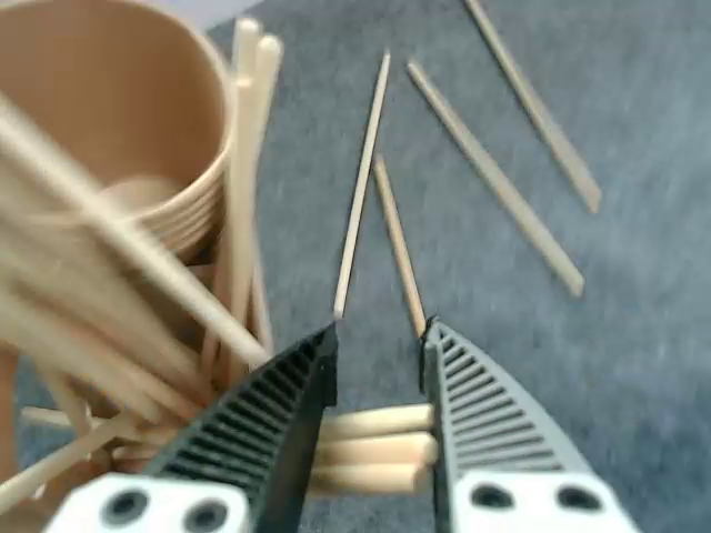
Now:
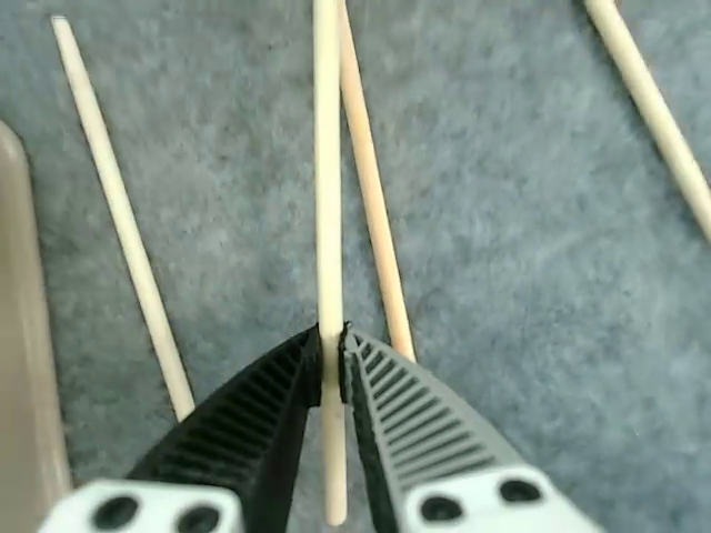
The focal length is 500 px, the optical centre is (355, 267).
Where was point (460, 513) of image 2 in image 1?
on the gripper
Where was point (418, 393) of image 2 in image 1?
on the gripper
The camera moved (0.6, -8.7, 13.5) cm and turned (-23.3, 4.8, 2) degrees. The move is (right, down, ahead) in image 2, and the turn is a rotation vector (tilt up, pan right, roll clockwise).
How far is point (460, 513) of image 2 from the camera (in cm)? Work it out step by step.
In image 1: it moves with the camera, so can't triangulate
Depth ≈ 7.2 cm
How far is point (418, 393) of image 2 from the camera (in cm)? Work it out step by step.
In image 1: it moves with the camera, so can't triangulate
Depth ≈ 10.1 cm
